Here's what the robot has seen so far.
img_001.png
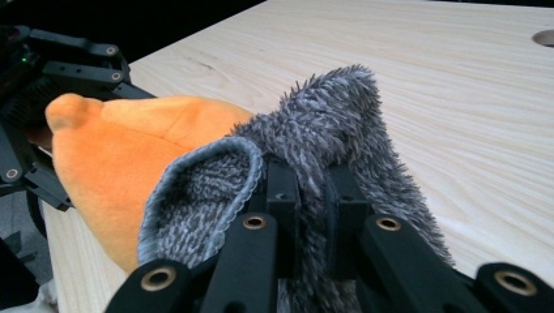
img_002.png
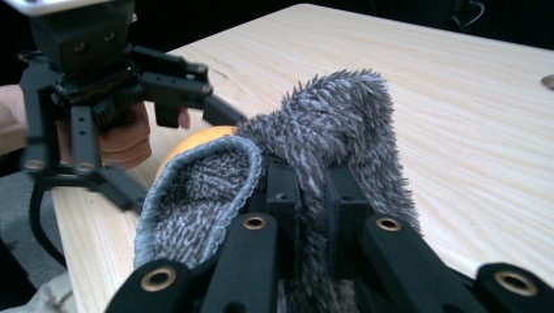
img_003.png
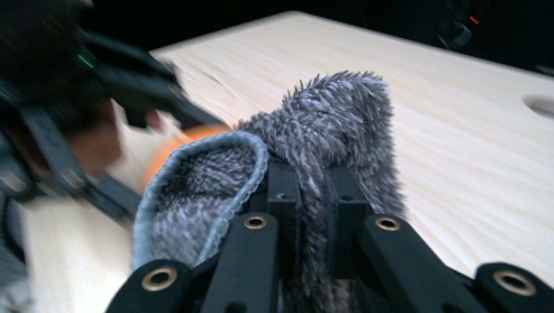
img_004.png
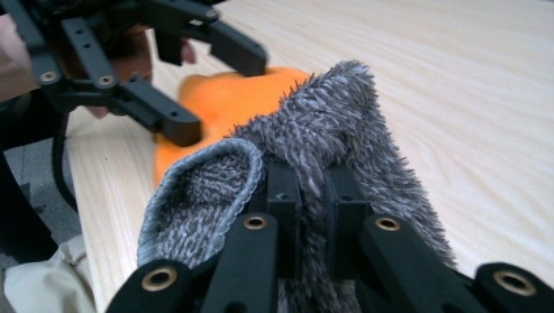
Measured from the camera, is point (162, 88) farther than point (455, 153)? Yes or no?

Yes.

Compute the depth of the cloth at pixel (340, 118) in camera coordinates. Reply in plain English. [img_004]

I'd estimate 9.6 cm.

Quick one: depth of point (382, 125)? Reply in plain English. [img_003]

I'd say 10.5 cm.

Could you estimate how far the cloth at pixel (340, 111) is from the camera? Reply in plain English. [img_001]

Approximately 9.6 cm.

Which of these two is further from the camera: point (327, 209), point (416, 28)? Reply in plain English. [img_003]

Point (416, 28) is further away.

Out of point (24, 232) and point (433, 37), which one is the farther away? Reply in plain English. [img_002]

That's point (24, 232).

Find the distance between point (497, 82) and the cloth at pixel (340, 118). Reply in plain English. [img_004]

Roughly 26.5 cm.

